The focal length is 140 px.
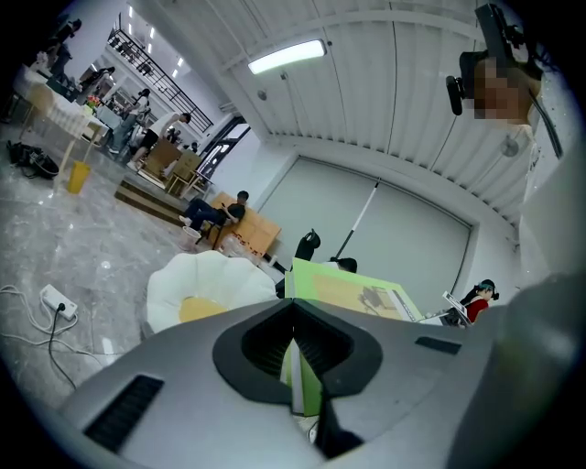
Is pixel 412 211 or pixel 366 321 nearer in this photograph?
pixel 366 321

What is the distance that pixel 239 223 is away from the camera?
2202 mm

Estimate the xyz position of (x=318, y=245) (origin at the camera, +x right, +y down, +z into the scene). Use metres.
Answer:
(0.276, 0.136, 1.454)

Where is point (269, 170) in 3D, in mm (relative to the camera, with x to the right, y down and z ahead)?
(-436, -1186, 2513)

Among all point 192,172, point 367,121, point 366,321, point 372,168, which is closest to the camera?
point 366,321

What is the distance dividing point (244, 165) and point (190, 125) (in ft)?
11.05

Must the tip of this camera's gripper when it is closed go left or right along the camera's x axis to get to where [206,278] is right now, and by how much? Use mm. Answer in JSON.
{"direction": "left", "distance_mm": 575}

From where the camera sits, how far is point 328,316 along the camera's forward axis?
76 mm

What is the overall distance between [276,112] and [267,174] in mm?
1269

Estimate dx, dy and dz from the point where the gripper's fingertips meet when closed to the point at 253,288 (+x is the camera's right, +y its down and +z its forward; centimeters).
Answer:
(-27.9, 33.3, 78.9)

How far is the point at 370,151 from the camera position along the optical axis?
1802 mm

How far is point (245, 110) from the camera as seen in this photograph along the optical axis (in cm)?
222.0

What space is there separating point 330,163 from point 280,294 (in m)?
2.27

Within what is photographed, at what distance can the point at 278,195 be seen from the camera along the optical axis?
8.006 ft

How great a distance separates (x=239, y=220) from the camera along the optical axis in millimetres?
2205

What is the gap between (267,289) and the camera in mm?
929

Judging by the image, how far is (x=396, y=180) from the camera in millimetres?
1689

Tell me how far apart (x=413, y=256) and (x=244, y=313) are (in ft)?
6.88

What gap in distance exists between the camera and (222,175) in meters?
2.95

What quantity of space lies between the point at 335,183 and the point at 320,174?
35.5cm

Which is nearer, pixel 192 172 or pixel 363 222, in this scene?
pixel 363 222

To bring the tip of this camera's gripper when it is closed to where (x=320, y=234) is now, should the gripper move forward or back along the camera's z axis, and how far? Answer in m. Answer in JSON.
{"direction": "forward", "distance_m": 1.846}

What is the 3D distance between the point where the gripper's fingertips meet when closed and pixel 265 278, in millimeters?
956

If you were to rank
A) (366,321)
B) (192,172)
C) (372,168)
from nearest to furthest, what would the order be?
(366,321) < (372,168) < (192,172)

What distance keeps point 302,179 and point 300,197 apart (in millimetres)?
374

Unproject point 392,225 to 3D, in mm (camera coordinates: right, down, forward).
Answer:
(1362, -89, 1643)
